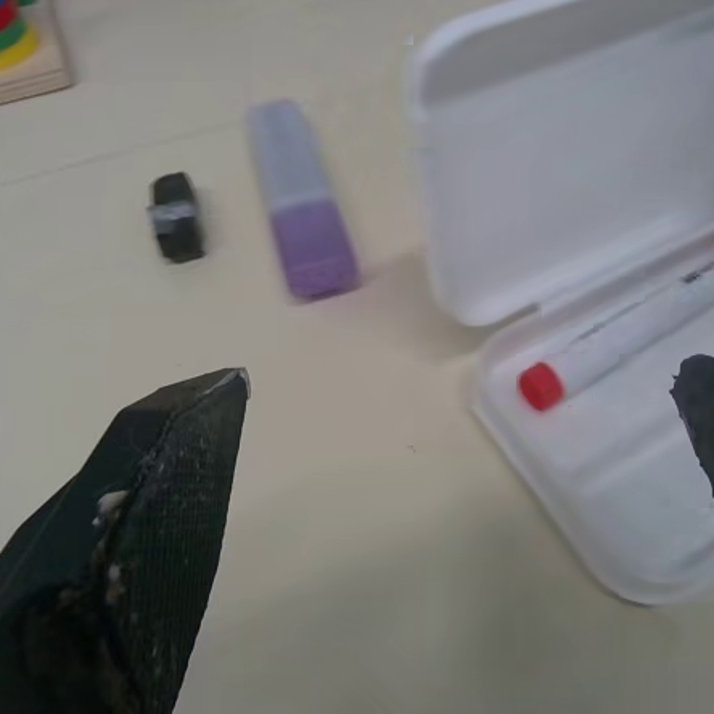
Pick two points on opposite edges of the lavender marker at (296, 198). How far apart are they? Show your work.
Physical size ≈ 2.4 cm
Edge pixels: (267, 207), (329, 190)
Size in pixels = sqrt((329 - 267)^2 + (207 - 190)^2) = 64 px
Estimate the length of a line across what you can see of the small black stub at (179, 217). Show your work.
Physical size ≈ 1.7 cm
Edge pixels: (152, 223), (198, 213)
Size in pixels = sqrt((198 - 152)^2 + (223 - 213)^2) = 47 px
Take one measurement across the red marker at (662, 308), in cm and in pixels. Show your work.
Physical size ≈ 1.3 cm
Edge pixels: (654, 295), (675, 329)
Size in pixels = sqrt((675 - 654)^2 + (329 - 295)^2) = 40 px
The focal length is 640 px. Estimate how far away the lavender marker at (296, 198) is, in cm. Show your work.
Distance = focal length * physical size / size in pixels = 640 * 2.4 / 64 = 24.0 cm
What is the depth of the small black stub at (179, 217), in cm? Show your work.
Distance = focal length * physical size / size in pixels = 640 * 1.7 / 47 = 23.1 cm
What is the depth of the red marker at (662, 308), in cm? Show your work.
Distance = focal length * physical size / size in pixels = 640 * 1.3 / 40 = 20.8 cm
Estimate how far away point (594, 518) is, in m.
0.178
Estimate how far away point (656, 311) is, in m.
0.213
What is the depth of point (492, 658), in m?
0.155
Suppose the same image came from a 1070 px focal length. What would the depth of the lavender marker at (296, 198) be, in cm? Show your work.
Distance = focal length * physical size / size in pixels = 1070 * 2.4 / 64 = 40.1 cm
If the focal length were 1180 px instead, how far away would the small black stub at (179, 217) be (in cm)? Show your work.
Distance = focal length * physical size / size in pixels = 1180 * 1.7 / 47 = 42.7 cm
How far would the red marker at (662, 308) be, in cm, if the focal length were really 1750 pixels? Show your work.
Distance = focal length * physical size / size in pixels = 1750 * 1.3 / 40 = 56.9 cm
